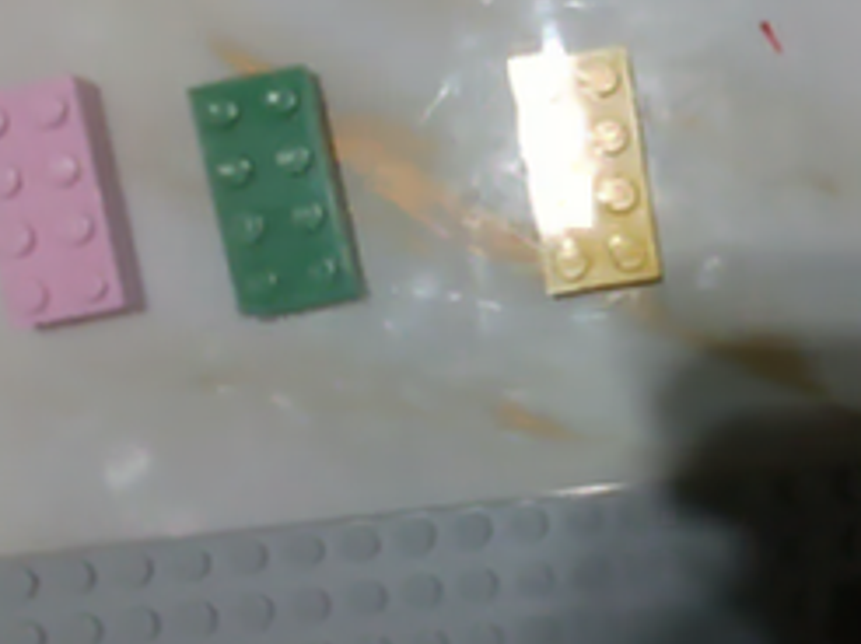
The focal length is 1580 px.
Prompt: With the gripper opened to 3 centimeters, will the green brick at pixel (257,113) fit between the fingers?
a: Yes b: No
Response: a

Prompt: Give me the longest visible dimension of the green brick at pixel (257,113).
a: 5 centimeters b: 3 centimeters
Response: b

Prompt: What is the distance between the camera and the green brick at pixel (257,113)?
a: 76 centimeters b: 40 centimeters c: 142 centimeters d: 22 centimeters
Response: d

